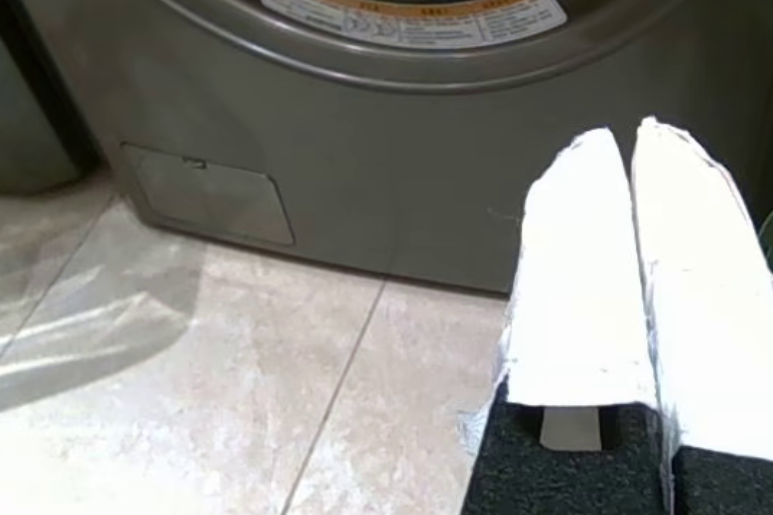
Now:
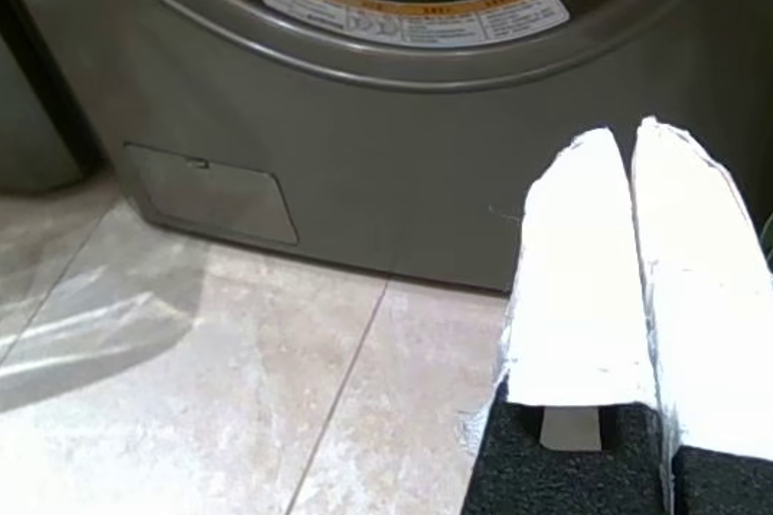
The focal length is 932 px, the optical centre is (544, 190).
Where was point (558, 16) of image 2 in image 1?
[556, 18]
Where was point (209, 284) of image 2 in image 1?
[206, 285]
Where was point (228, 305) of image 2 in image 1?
[224, 305]
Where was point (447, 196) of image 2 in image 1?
[444, 198]
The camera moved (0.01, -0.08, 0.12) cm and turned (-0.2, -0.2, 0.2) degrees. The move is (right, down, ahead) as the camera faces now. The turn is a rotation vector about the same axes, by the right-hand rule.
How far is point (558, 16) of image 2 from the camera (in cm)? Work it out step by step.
Match in image 1: (556, 18)
Lens distortion: small
Corrected for the turn = (556, 18) rotated by (0.2, 0.2, -0.2) degrees = (559, 15)
Disparity in x = 559 - 558 = 1 px, too small to triangulate
Depth ≈ 69.0 cm
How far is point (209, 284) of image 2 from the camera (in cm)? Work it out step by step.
Match in image 1: (206, 285)
Lens distortion: small
Corrected for the turn = (206, 285) rotated by (0.2, 0.2, -0.2) degrees = (210, 283)
Disparity in x = 210 - 209 = 1 px, too small to triangulate
Depth ≈ 98.8 cm
